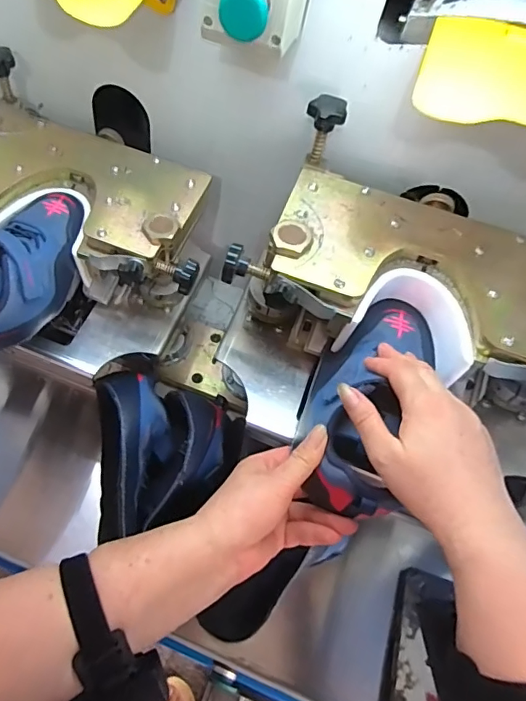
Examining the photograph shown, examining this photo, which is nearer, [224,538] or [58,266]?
[224,538]

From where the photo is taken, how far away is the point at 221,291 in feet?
2.535

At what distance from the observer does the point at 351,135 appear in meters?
0.521

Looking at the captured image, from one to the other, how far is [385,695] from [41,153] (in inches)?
27.25

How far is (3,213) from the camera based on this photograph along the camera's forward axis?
501 mm

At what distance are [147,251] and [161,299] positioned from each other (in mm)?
85

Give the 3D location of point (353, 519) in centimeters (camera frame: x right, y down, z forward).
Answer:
(6.8, 13.3, 40.5)

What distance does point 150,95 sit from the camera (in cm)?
54.1

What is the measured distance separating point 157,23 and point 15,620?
521 millimetres

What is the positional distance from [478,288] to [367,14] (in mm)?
252

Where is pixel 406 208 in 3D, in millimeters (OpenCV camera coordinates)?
(134, -139, 498)

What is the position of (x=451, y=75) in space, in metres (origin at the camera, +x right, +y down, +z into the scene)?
(0.129, -0.195, 0.365)

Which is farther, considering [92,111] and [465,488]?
[92,111]

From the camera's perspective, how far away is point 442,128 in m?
0.497

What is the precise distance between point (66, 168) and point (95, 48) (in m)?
0.128

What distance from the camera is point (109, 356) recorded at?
52.4 centimetres

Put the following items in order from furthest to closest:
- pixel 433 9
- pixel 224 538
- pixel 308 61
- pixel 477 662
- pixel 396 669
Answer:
pixel 396 669 → pixel 308 61 → pixel 433 9 → pixel 224 538 → pixel 477 662

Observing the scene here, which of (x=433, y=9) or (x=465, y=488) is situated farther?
(x=433, y=9)

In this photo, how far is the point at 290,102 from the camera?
0.513 meters

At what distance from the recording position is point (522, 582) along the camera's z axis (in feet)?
1.005

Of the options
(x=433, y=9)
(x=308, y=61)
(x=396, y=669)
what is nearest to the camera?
(x=433, y=9)

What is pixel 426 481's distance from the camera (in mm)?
341

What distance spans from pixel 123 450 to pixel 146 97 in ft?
1.289
